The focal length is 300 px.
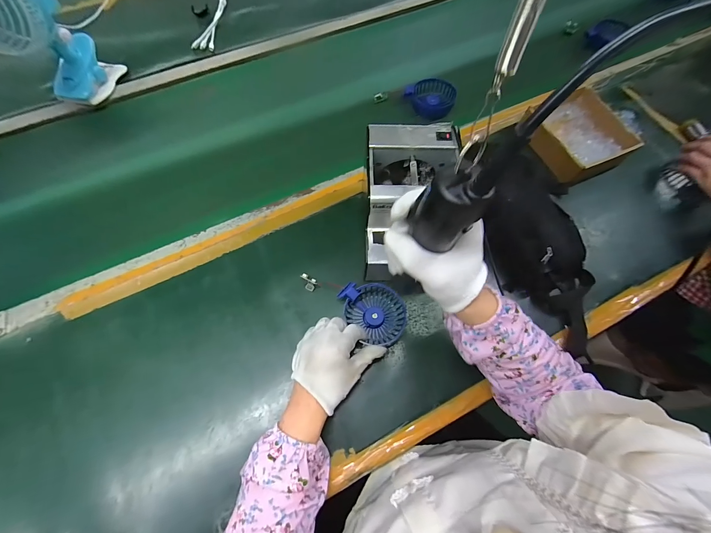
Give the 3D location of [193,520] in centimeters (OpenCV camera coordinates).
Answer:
(-19.4, 30.4, 36.0)

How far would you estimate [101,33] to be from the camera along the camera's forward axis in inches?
26.37

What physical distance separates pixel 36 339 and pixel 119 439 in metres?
0.202

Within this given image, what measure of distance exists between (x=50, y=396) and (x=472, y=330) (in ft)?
1.838

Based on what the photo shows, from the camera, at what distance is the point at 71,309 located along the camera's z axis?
1.496 ft

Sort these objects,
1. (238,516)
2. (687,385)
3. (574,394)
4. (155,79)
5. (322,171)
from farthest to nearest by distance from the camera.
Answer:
(687,385) > (155,79) > (322,171) > (238,516) > (574,394)

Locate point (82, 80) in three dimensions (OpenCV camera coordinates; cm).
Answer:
(-53.5, -36.5, 58.9)

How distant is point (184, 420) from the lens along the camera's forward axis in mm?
404

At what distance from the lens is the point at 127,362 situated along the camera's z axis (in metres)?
0.433

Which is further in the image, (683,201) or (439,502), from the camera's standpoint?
(683,201)

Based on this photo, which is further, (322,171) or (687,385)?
(687,385)

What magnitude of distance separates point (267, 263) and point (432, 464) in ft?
1.156

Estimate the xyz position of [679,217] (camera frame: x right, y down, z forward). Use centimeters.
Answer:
(50.5, -7.6, 46.8)

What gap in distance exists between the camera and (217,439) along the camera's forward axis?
39.4 cm

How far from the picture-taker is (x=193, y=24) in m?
0.703

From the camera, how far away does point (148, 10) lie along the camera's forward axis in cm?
71.0

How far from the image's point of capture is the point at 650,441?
0.752 feet

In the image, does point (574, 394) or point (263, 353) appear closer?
point (574, 394)

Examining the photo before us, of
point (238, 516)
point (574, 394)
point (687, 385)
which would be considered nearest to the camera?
point (574, 394)

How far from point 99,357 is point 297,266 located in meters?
0.310

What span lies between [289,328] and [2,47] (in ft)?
2.123

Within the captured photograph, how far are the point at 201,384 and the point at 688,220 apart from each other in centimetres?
76.9

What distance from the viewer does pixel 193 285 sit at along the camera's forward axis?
1.537 feet
